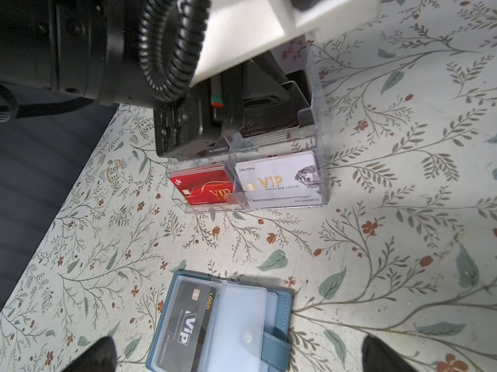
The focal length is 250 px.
How far must I push the gripper forward so the fingertips line up with the black credit card at pixel (186, 330) in centimeters?
About 12.3cm along the axis.
How much lateral travel brings the tool tip in line with the red card at pixel (205, 185) in centimeters?
Maybe 3.9cm to the left.
Where's the black credit card at pixel (186, 330) relative to the claw, left or right?
Left.
Distance the end effector must still advance to come level with the white VIP card at pixel (278, 176) in centimeters?
That'd be 18.5cm.
how far left-right is the slate-blue card holder at pixel (277, 330) relative to the hand
Report lengths in centimeters.
Best guess: 3.6cm to the right.
Quick check: fingertips to the slate-blue card holder at pixel (277, 330), along the approach axis, how far in centimeters?
9.4cm along the approach axis.
Ignoring left-right and up-down, how far ahead of the fingers along the gripper's pointing direction is the red card at pixel (205, 185) in centimeters?
Estimated 22.5cm.
